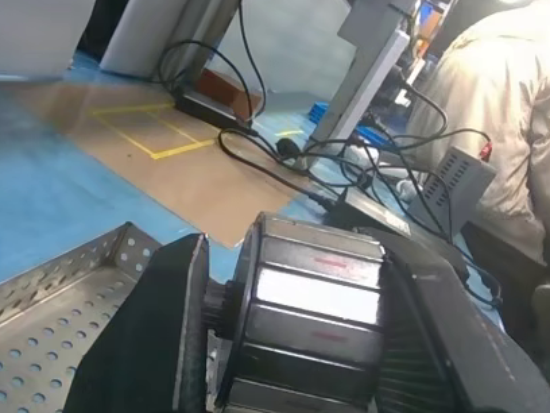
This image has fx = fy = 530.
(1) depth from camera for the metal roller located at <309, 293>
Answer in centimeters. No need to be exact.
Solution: around 9 cm
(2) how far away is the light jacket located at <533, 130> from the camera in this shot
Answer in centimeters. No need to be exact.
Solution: around 134 cm
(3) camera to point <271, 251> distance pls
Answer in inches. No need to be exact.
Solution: around 3 in
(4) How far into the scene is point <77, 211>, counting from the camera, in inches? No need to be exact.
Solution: around 18 in
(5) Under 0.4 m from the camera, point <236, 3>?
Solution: no
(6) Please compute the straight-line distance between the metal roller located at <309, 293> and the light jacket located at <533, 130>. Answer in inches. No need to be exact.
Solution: around 56 in
